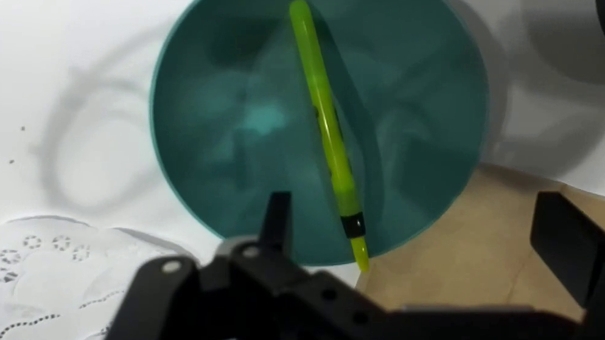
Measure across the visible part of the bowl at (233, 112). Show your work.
Actual size ≈ 16.9 cm
Edges: (162, 50), (479, 156)
Size in pixels = sqrt((479 - 162)^2 + (156 - 50)^2) = 334 px
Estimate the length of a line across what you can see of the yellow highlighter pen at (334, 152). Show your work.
Actual size ≈ 16.2 cm
Edges: (296, 0), (365, 271)
Size in pixels = sqrt((365 - 296)^2 + (271 - 0)^2) = 280 px
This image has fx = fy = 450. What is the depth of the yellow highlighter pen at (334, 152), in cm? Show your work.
Depth = focal length * actual size / size in pixels = 450 * 16.2 / 280 = 26.0 cm
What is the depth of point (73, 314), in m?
0.334
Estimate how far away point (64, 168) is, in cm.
28.7
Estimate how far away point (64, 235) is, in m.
0.307
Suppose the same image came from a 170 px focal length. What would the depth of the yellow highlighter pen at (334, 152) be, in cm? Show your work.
Depth = focal length * actual size / size in pixels = 170 * 16.2 / 280 = 9.8 cm
